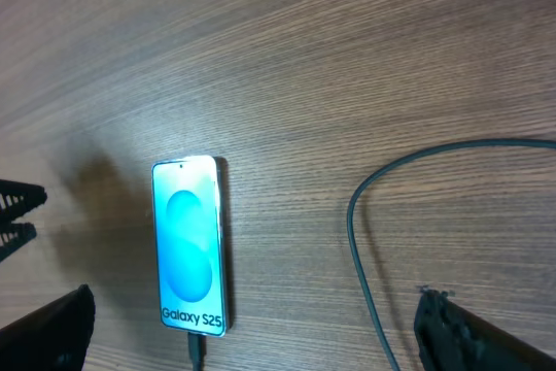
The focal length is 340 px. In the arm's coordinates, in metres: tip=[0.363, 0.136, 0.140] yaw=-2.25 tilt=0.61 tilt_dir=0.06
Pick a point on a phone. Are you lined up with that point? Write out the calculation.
Phone: pixel (188, 214)
Spot straight below the gripper: (347, 238)
Error right in the image ≈ -0.127 m
Error up in the image ≈ 0.011 m
Image right, in the arm's axes = (cos(yaw), sin(yaw)) = (cos(-2.25), sin(-2.25)) = (-0.628, -0.778)
Image up, in the arm's axes = (-sin(yaw), cos(yaw)) = (0.778, -0.628)
Move = error right × image right + error up × image up = -0.127 × (-0.628, -0.778) + 0.011 × (0.778, -0.628) = (0.088, 0.092) m
Target = tip + move = (0.363, 0.136) + (0.088, 0.092) = (0.451, 0.228) m
Distance to move = √(0.088² + 0.092²) = 0.127 m
Lined up (within 0.02 m)? 0.127 ≥ 0.02, so no
